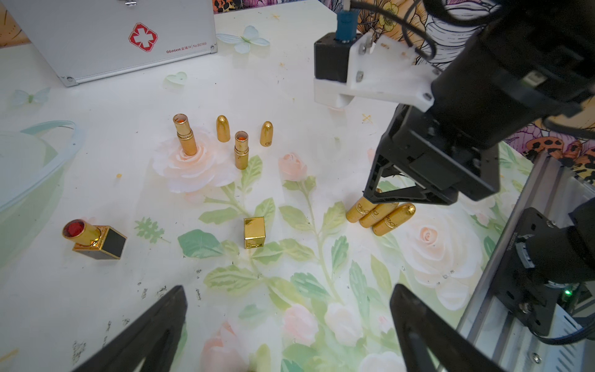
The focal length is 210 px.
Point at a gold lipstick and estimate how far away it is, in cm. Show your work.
Location: (180, 119)
Edges: (177, 114), (193, 155)
Size in pixels = √((193 - 177)² + (155 - 114)²) = 44 px
True size ≈ 5.7 cm
Distance from the camera = focal length × true size / size in pixels = 210 × 5.7 / 44 = 27.2 cm
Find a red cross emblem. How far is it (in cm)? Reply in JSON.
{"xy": [143, 36], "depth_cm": 33.7}
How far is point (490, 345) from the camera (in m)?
0.252
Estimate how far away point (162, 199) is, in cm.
26.6
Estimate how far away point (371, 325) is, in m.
0.238
